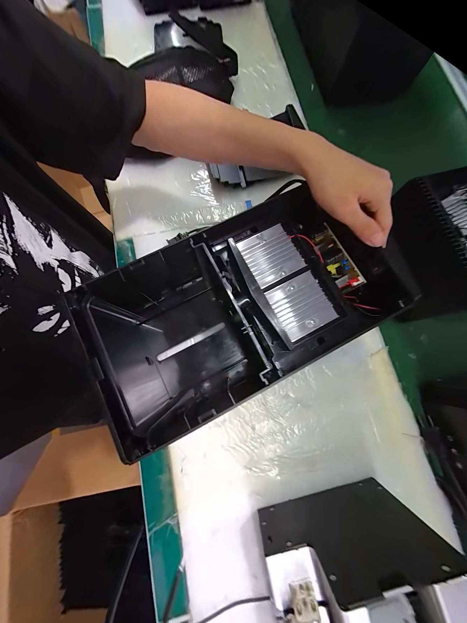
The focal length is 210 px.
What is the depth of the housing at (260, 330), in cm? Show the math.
Endpoints: (102, 399), (393, 243)
Physical size ≈ 46.5 cm
Apparent size = √((393 − 102)² + (399 − 243)²) = 330 px
Depth = focal length × physical size / apparent size = 210 × 46.5 / 330 = 29.6 cm
